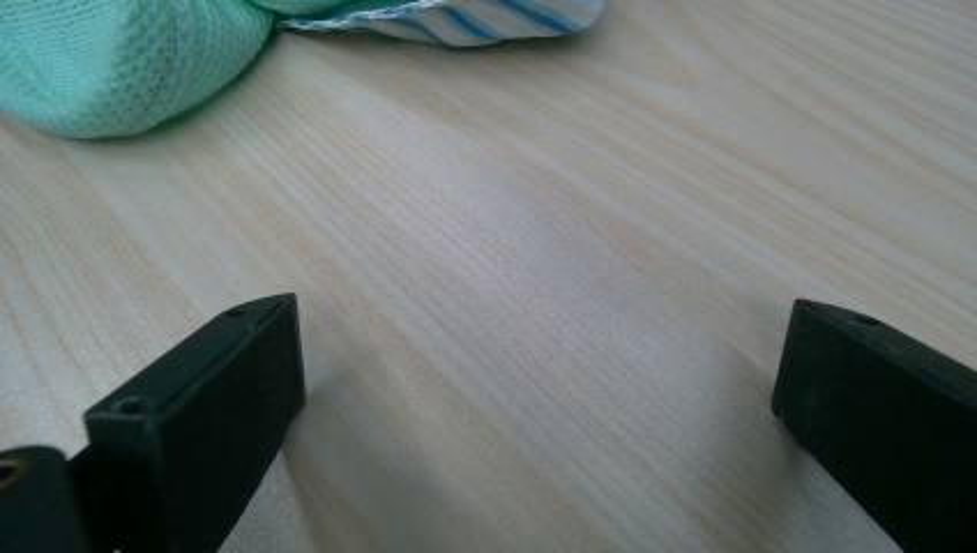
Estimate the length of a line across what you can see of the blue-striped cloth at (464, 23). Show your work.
Real size: about 8.8 cm
Opposite edges: (279, 23), (591, 23)
Size in pixels = 591 - 279 = 312 px
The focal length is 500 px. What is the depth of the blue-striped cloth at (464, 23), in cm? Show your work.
Distance from the camera = focal length * real size / size in pixels = 500 * 8.8 / 312 = 14.1 cm
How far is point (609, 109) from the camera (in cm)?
13.4
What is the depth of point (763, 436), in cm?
9.5
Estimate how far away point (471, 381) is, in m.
0.100
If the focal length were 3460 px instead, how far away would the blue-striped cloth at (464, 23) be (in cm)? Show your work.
Distance from the camera = focal length * real size / size in pixels = 3460 * 8.8 / 312 = 97.6 cm
